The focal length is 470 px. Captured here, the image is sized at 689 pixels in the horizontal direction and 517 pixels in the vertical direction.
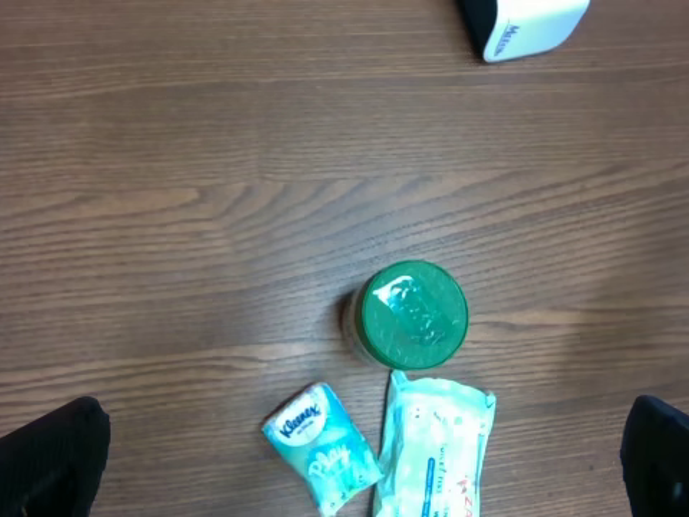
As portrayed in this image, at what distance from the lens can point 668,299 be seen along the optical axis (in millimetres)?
391

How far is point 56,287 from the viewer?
0.330 metres

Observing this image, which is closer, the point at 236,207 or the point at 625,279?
the point at 236,207

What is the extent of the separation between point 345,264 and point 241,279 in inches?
3.09

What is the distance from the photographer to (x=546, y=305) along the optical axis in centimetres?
37.6

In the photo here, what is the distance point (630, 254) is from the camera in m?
0.395

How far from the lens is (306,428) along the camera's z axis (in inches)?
11.96

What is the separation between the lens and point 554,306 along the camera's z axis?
1.235 feet

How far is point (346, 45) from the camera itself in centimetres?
39.9

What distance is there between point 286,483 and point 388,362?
13.0 cm

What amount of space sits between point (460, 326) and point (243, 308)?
159 millimetres

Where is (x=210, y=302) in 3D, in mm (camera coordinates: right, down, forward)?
(-98, 32, 342)

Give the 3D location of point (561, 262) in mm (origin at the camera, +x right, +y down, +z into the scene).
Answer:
(182, 3, 385)

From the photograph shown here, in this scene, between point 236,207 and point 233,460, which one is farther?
point 236,207

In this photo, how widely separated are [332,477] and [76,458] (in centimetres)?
23.8

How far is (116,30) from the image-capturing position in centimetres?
37.4

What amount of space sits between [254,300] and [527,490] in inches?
9.78

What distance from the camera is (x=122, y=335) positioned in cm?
32.9

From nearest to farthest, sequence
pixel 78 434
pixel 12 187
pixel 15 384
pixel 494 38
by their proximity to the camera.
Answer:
pixel 78 434, pixel 15 384, pixel 12 187, pixel 494 38

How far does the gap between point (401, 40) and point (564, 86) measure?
0.156 m

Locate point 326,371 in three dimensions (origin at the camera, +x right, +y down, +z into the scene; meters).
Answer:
(-0.013, 0.083, 0.343)

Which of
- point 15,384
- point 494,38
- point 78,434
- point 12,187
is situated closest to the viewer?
point 78,434
